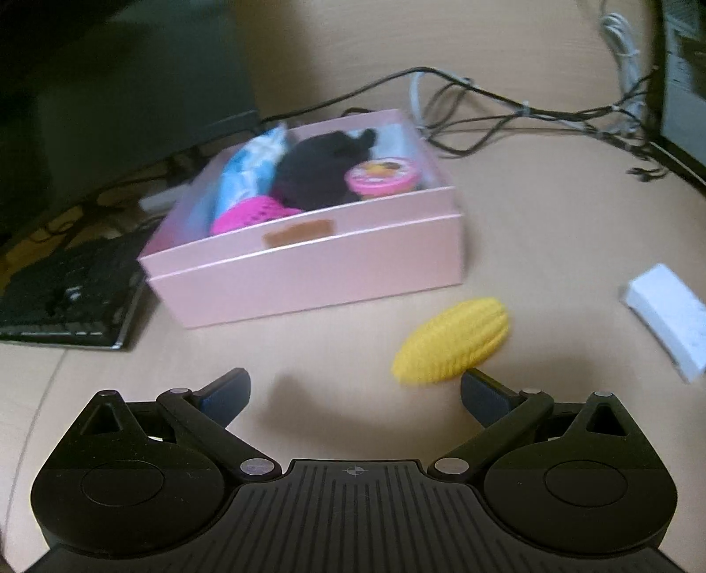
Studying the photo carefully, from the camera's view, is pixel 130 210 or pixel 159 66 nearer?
pixel 159 66

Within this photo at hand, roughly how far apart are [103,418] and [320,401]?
10.7 cm

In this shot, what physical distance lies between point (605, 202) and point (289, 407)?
31.0cm

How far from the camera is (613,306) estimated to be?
15.6 cm

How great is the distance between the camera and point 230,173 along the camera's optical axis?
0.240 metres

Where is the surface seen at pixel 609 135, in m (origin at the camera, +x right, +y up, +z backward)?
(0.363, 0.216, -0.323)

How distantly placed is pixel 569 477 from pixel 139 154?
0.409 m

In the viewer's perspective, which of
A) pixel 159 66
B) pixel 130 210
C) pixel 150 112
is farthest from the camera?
pixel 130 210

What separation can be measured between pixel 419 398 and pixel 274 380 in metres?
0.079

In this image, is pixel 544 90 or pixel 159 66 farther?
pixel 544 90

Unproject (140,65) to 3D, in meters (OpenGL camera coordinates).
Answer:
(-0.219, 0.223, -0.217)

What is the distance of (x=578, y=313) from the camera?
0.526 feet

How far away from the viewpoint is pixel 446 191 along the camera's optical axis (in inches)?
6.04

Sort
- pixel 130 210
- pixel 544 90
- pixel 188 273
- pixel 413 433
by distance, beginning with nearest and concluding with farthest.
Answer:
pixel 413 433, pixel 188 273, pixel 544 90, pixel 130 210

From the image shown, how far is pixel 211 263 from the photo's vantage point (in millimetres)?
174

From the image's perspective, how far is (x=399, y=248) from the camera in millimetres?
174

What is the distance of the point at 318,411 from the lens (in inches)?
6.02

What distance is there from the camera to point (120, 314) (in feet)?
0.686

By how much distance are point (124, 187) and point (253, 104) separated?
0.312 meters

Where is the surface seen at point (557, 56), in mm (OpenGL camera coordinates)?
(276, 314, -297)

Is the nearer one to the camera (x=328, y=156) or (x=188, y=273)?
(x=188, y=273)

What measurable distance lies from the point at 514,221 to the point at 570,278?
7.2cm

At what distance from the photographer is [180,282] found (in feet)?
0.591
